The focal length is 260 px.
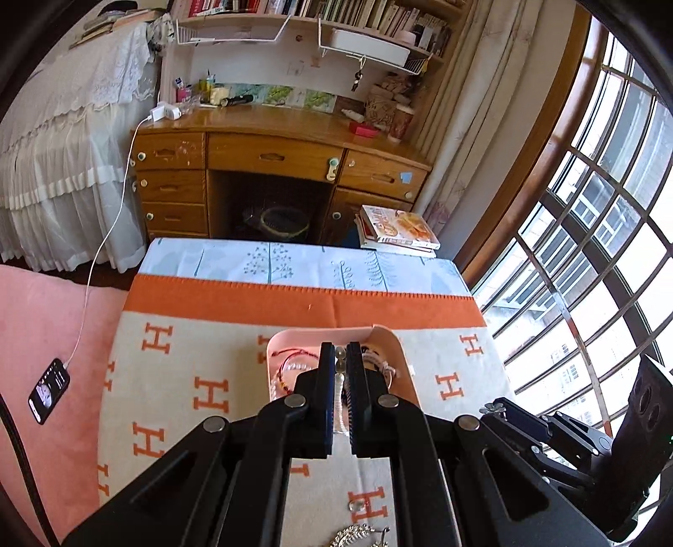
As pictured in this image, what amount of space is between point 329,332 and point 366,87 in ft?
4.188

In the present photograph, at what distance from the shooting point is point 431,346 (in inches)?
15.88

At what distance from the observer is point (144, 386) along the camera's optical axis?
248 mm

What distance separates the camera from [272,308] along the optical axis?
38.1 centimetres

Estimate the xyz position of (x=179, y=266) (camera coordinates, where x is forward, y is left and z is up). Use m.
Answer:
(0.386, 0.265, 0.034)

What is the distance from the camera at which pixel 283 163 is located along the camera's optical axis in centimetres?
83.3

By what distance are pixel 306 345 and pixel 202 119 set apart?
92.8cm

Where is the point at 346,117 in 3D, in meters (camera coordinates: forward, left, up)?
(1.120, -0.058, 0.860)

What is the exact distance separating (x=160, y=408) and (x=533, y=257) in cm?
99.3

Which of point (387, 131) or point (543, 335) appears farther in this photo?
point (387, 131)

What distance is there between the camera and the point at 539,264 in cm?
63.8

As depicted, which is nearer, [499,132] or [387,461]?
[387,461]

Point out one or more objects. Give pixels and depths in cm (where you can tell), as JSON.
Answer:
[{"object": "tray", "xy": [320, 335], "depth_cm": 33.3}, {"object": "white pearl necklace", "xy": [340, 396]}]

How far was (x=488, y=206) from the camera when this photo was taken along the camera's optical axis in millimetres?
773

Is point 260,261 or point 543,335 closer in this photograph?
point 260,261

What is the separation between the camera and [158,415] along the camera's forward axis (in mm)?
233

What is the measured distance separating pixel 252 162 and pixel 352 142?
1.191 ft

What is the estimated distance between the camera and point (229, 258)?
1.398 feet
